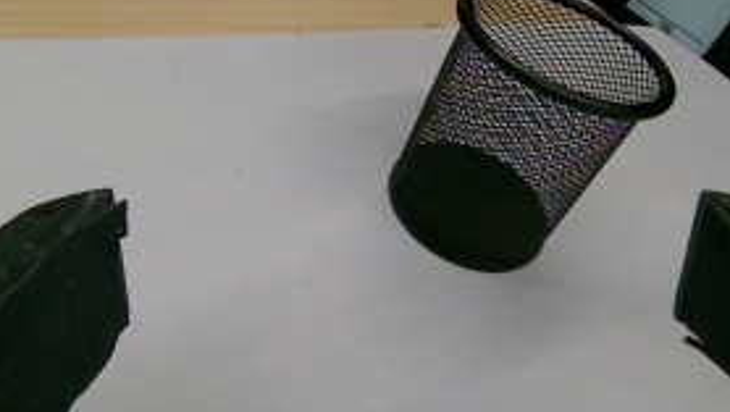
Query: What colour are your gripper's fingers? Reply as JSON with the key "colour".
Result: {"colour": "black"}
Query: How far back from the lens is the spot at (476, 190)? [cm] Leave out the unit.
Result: 23.4
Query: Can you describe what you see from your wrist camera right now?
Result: I see a mesh pen holder, which looks empty, standing on a pale, flat surface. The dark tips of my gripper show at the left and right edges of the view. A strip of light wood-toned surface runs along the top.
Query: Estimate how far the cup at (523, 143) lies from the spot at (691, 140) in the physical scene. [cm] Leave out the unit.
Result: 26.9
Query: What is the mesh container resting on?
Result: The mesh container is resting on a plain white or light grey surface.
